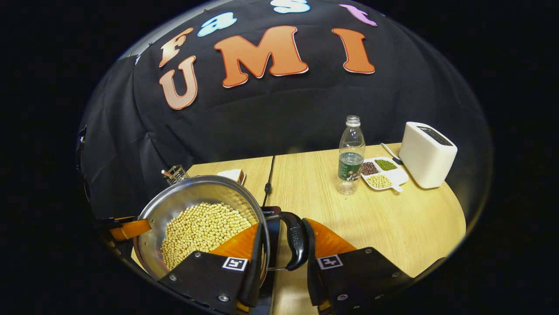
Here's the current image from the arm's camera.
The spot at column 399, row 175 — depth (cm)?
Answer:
33.2 centimetres, roughly.
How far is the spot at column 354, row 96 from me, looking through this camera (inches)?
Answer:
Looks like 20.2 inches.
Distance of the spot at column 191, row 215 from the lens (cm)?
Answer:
Estimated at 22.2 centimetres.
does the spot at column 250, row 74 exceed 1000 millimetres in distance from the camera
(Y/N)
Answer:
N
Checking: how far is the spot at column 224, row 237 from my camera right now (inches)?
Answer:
7.4 inches from the camera.
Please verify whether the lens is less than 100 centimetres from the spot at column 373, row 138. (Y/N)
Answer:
Y
